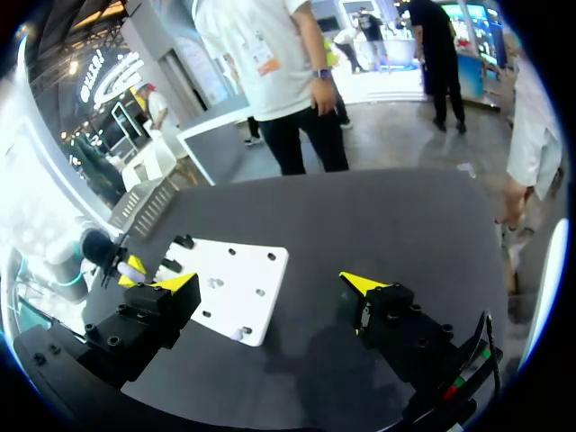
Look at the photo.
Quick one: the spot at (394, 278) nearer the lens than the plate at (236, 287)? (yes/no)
Yes.

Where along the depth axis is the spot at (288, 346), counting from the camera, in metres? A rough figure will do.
0.20 metres.

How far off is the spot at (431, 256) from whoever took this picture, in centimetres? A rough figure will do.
19 centimetres.

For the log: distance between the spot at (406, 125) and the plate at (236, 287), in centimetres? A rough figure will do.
214 centimetres.

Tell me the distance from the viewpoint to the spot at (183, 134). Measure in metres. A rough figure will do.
1.39 metres.

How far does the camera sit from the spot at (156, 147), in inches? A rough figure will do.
69 inches.

